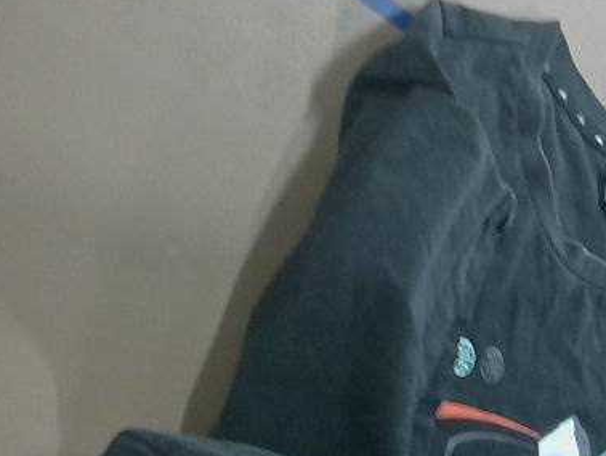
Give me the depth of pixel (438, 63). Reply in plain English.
In this image, the depth of pixel (438, 63) is roughly 35.0 cm.

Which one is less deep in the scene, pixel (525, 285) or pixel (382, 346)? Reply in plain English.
Comparing pixel (525, 285) with pixel (382, 346), the nearer to the camera is pixel (382, 346).

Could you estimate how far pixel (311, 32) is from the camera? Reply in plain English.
Relative to the camera, pixel (311, 32) sits at a depth of 31.9 cm.

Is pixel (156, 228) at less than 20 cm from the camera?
No

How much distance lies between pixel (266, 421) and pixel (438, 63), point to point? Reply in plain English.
The estimated distance from pixel (438, 63) to pixel (266, 421) is 18.1 cm.

